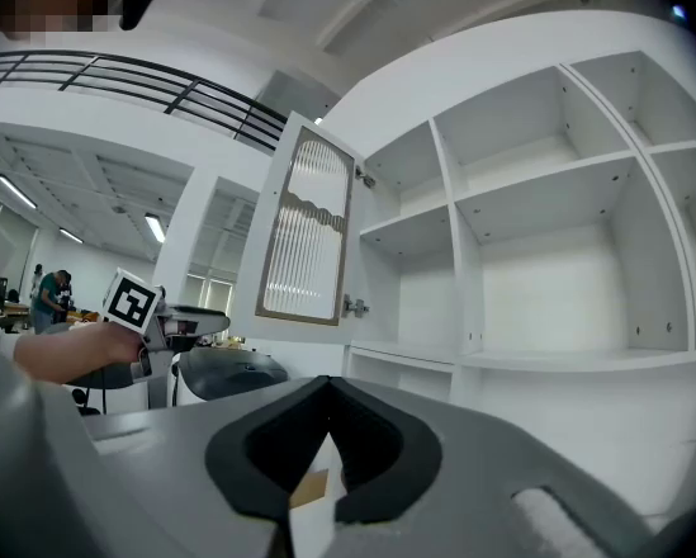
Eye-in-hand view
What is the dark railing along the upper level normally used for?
It is normally used to keep people from falling off the edge.

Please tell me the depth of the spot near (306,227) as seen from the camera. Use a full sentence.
In this image, the depth of the spot near (306,227) is roughly 451 millimetres.

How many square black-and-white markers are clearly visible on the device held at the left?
There is one square black-and-white marker clearly visible.

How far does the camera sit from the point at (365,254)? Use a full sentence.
The camera is separated from the point at (365,254) by 569 millimetres.

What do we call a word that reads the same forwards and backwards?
A word that reads the same forwards and backwards is called a palindrome.

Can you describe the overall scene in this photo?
A wide-angle view from a gripper shows a pale shelving unit with empty compartments and an open panel of ribbed glass. On the left, an arm reaches in beside a handheld device, and people stand farther back in a bright indoor space. A dark railing runs along an upper level.

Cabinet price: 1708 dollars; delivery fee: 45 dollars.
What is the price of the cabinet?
1708 dollars.

